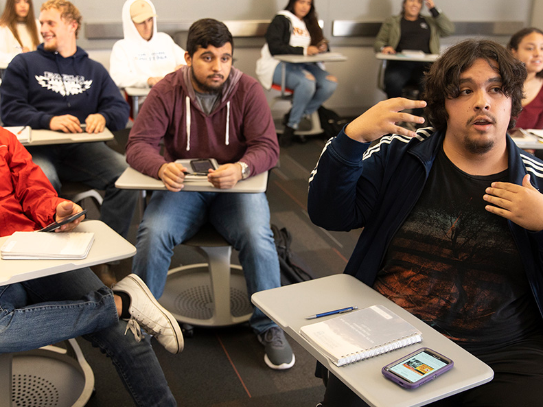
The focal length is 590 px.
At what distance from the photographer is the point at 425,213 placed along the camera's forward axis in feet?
4.84

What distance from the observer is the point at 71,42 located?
295 cm

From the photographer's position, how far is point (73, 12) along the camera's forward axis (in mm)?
2975

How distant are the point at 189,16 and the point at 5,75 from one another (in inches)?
108

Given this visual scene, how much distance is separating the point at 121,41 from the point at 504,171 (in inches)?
125

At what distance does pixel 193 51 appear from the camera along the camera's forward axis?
225 centimetres

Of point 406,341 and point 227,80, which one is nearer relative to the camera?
point 406,341

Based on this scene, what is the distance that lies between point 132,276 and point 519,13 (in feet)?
19.8

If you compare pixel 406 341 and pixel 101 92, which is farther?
pixel 101 92

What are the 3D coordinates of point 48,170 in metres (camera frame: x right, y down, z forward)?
(-1.00, -0.15, 2.60)

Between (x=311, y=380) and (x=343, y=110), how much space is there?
4446 millimetres

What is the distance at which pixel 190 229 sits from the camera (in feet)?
7.43

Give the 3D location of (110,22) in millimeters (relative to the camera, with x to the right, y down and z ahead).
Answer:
(-1365, -1525, 4986)

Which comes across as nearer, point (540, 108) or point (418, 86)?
point (540, 108)

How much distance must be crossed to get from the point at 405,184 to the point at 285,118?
3.98 metres

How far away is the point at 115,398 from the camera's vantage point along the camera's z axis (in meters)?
2.01

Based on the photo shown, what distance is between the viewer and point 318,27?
5.36m

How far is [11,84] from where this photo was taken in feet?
9.28

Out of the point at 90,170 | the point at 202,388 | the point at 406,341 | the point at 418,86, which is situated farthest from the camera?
the point at 418,86

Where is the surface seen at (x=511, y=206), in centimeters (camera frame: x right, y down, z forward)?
(51, 1, 129)

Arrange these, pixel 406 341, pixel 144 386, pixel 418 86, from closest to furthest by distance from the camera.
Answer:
pixel 406 341
pixel 144 386
pixel 418 86

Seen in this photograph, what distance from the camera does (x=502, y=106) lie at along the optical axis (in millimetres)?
1460

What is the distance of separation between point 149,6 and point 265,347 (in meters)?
2.65
